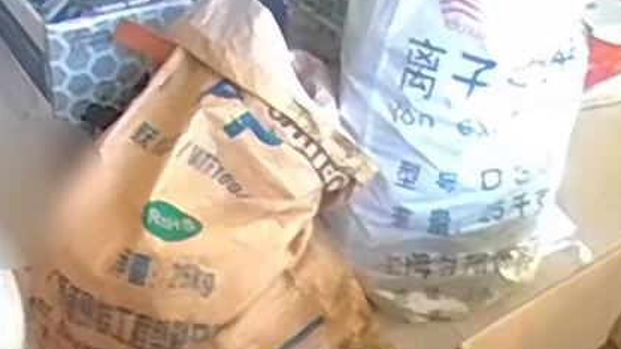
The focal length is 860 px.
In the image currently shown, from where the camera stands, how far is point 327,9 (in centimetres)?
137.5

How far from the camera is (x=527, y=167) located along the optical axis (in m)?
1.020

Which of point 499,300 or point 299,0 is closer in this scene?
point 499,300

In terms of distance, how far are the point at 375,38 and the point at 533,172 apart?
247 mm

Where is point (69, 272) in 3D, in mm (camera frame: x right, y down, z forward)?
(-256, 104, 903)

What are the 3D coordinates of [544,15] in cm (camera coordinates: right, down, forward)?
(23.9, -16.3, 90.3)

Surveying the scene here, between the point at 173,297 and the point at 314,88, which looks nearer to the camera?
the point at 173,297

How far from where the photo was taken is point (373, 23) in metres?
0.976

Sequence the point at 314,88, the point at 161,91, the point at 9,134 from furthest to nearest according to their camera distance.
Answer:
the point at 9,134
the point at 314,88
the point at 161,91

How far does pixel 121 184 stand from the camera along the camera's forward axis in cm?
91.1

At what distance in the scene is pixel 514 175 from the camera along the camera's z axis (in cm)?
101.4

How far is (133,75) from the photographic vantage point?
1135mm

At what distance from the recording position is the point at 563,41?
3.072 feet

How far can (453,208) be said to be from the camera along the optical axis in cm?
101.6

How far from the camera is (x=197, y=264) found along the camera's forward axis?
89.9 cm

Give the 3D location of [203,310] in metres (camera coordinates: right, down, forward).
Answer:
(-0.114, 0.146, 0.915)

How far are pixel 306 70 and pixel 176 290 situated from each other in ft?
1.214

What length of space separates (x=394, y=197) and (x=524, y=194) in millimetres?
155

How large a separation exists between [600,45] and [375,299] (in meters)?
0.584

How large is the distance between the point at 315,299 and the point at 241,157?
0.196 metres

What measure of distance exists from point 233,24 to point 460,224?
0.356 meters

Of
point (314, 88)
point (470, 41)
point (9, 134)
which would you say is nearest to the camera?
point (470, 41)
